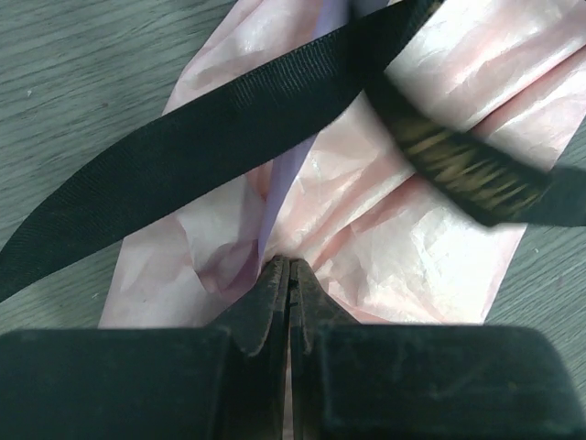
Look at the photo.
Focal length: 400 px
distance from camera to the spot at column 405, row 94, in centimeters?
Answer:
13.3 cm
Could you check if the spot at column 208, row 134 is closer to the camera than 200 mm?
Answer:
Yes
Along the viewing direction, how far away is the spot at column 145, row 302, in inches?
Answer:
4.6 in
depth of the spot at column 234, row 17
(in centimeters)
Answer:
13.8 cm
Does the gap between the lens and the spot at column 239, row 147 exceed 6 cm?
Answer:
Yes
